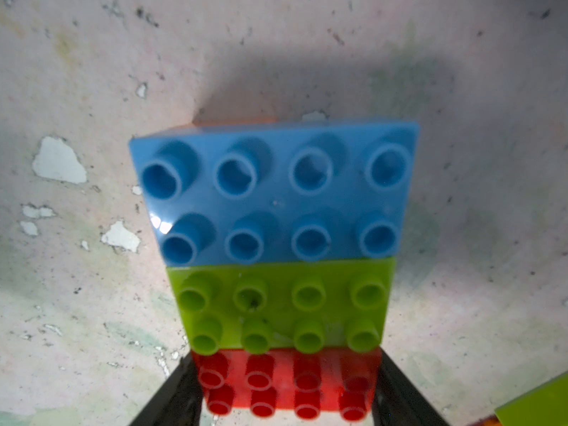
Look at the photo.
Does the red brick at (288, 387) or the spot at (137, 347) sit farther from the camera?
The spot at (137, 347)

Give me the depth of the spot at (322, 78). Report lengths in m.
0.083 metres

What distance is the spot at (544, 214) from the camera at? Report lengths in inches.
3.9 inches

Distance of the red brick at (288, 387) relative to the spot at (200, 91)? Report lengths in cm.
10.0 centimetres

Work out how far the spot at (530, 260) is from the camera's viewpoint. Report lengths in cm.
10.7 centimetres

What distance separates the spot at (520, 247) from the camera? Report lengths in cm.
10.4 centimetres

